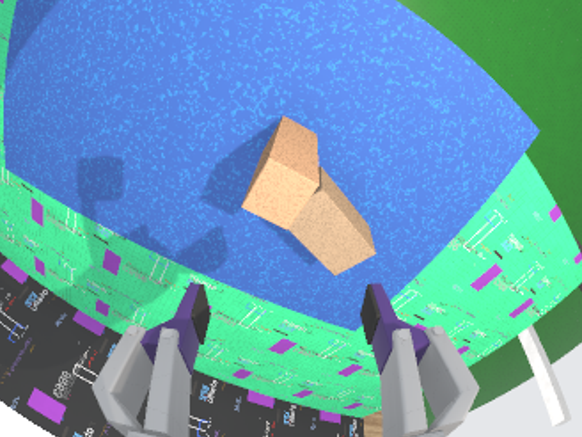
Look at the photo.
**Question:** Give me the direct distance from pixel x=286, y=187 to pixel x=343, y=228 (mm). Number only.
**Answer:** 111

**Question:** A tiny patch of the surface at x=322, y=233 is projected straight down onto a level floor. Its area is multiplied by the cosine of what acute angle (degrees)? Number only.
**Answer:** 0

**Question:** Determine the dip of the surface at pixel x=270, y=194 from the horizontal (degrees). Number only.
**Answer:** 0

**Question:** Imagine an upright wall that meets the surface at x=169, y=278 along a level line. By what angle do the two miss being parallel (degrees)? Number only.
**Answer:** 90

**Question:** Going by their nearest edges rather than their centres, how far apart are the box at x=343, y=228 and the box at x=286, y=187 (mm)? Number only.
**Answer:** 15

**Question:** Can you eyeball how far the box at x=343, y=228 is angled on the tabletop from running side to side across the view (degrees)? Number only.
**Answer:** 50

